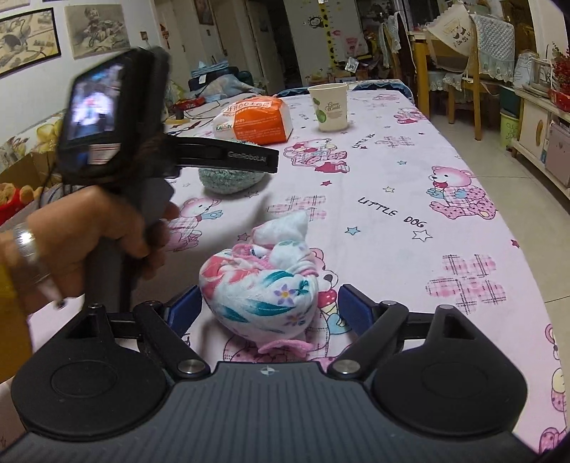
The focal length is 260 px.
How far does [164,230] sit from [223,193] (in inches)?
5.47

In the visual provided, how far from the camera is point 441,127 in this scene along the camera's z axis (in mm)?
1575

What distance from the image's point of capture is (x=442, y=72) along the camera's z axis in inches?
55.89

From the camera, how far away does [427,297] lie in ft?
0.442

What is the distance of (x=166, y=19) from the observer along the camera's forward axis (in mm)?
2128

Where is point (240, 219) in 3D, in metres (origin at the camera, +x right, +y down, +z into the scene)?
(-0.028, -0.004, 0.253)

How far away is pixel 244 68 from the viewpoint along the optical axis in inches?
140.46

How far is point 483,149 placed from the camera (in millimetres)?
1194

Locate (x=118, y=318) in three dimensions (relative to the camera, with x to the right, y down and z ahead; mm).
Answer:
(-54, 34, 80)

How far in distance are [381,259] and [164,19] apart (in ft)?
10.663

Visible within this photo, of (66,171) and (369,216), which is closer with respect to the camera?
(66,171)

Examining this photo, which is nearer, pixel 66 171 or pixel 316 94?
pixel 66 171

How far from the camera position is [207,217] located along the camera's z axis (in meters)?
0.271

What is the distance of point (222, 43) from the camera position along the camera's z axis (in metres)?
3.212

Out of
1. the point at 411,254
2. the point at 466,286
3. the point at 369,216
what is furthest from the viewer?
the point at 369,216

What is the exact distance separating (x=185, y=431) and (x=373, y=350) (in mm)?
50

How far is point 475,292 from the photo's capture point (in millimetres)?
124

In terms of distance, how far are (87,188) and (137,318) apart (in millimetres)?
84

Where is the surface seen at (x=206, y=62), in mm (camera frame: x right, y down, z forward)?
(-723, -1878, 2594)

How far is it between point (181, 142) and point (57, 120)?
4.007 ft

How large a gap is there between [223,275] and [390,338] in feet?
0.249

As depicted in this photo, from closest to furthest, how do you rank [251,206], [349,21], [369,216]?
[369,216]
[251,206]
[349,21]

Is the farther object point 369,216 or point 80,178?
point 369,216
